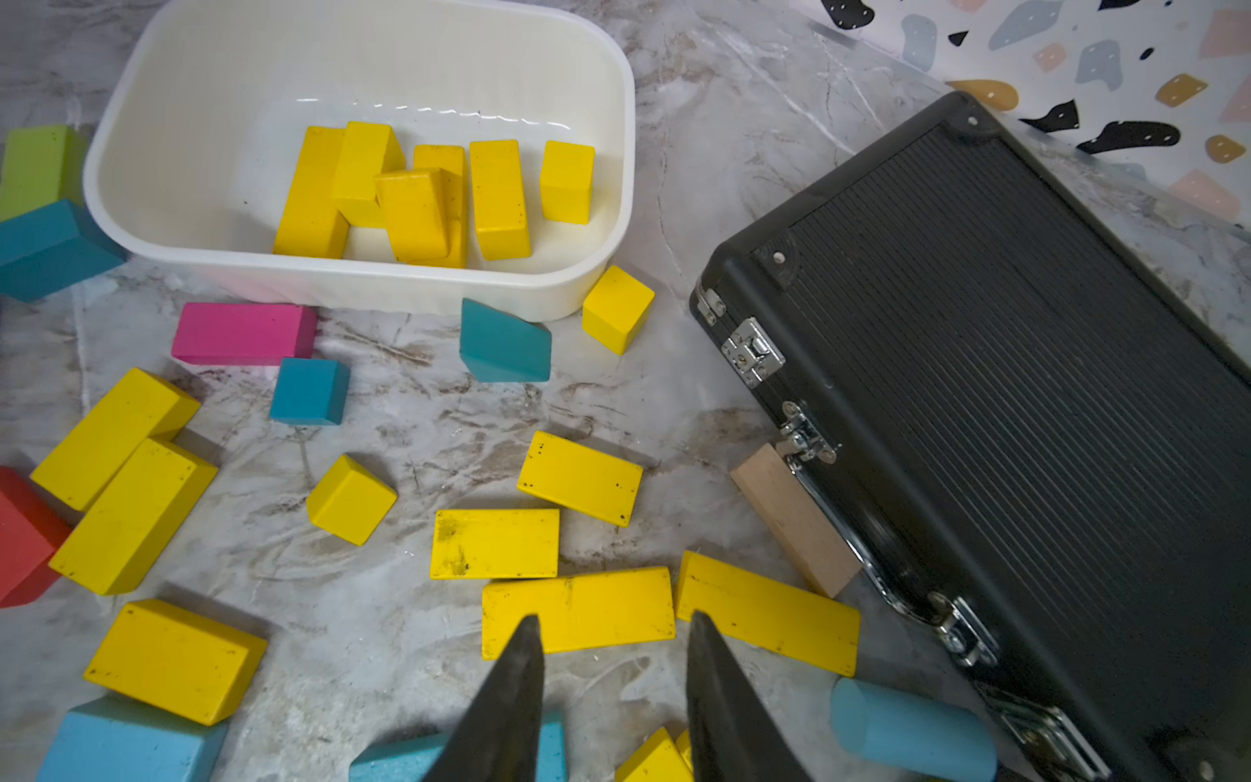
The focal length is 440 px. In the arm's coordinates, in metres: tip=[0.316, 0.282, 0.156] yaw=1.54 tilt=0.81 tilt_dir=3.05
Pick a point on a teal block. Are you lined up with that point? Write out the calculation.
Teal block: at (505, 346)
Where the gripper would land if it went straight down: (602, 595)
Offset right in the picture ≈ -0.054 m
Offset up in the picture ≈ 0.114 m
Picture right, in the arm's axes = (cos(yaw), sin(yaw)) = (cos(1.54), sin(1.54)) = (0.031, 1.000)
Picture up, in the arm's axes = (-sin(yaw), cos(yaw)) = (-1.000, 0.031)
Move = offset right × picture right + offset up × picture up = -0.054 × (0.031, 1.000) + 0.114 × (-1.000, 0.031) = (-0.116, -0.050) m
New position = tip + move = (0.316, 0.282) + (-0.116, -0.050) = (0.200, 0.232) m
Distance to move = √((-0.116)² + (-0.050)²) = 0.126 m
Lined up (within 0.02 m)? 0.126 ≥ 0.02, so no
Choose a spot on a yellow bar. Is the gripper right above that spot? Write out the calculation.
Yellow bar: at (762, 612)
Where the gripper would land if it went straight down: (602, 595)
Offset right in the picture ≈ 0.079 m
Offset up in the picture ≈ -0.007 m
Picture right, in the arm's axes = (cos(yaw), sin(yaw)) = (cos(1.54), sin(1.54)) = (0.031, 1.000)
Picture up, in the arm's axes = (-sin(yaw), cos(yaw)) = (-1.000, 0.031)
Move = offset right × picture right + offset up × picture up = 0.079 × (0.031, 1.000) + (-0.007) × (-1.000, 0.031) = (0.009, 0.079) m
New position = tip + move = (0.316, 0.282) + (0.009, 0.079) = (0.325, 0.361) m
Distance to move = √(0.009² + 0.079²) = 0.080 m
Lined up (within 0.02 m)? 0.080 ≥ 0.02, so no
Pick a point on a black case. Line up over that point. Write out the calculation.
Black case: at (1005, 403)
Where the gripper would land if it went straight down: (602, 595)
Offset right in the picture ≈ 0.188 m
Offset up in the picture ≈ 0.082 m
Picture right, in the arm's axes = (cos(yaw), sin(yaw)) = (cos(1.54), sin(1.54)) = (0.031, 1.000)
Picture up, in the arm's axes = (-sin(yaw), cos(yaw)) = (-1.000, 0.031)
Move = offset right × picture right + offset up × picture up = 0.188 × (0.031, 1.000) + 0.082 × (-1.000, 0.031) = (-0.076, 0.191) m
New position = tip + move = (0.316, 0.282) + (-0.076, 0.191) = (0.240, 0.473) m
Distance to move = √((-0.076)² + 0.191²) = 0.206 m
Lined up before the move (within 0.02 m)? 0.206 ≥ 0.02, so no
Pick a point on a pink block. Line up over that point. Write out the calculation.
Pink block: at (228, 335)
Where the gripper would land if it went straight down: (602, 595)
Offset right in the picture ≈ -0.199 m
Offset up in the picture ≈ 0.117 m
Picture right, in the arm's axes = (cos(yaw), sin(yaw)) = (cos(1.54), sin(1.54)) = (0.031, 1.000)
Picture up, in the arm's axes = (-sin(yaw), cos(yaw)) = (-1.000, 0.031)
Move = offset right × picture right + offset up × picture up = -0.199 × (0.031, 1.000) + 0.117 × (-1.000, 0.031) = (-0.123, -0.195) m
New position = tip + move = (0.316, 0.282) + (-0.123, -0.195) = (0.193, 0.087) m
Distance to move = √((-0.123)² + (-0.195)²) = 0.231 m
Lined up before the move (within 0.02 m)? 0.231 ≥ 0.02, so no
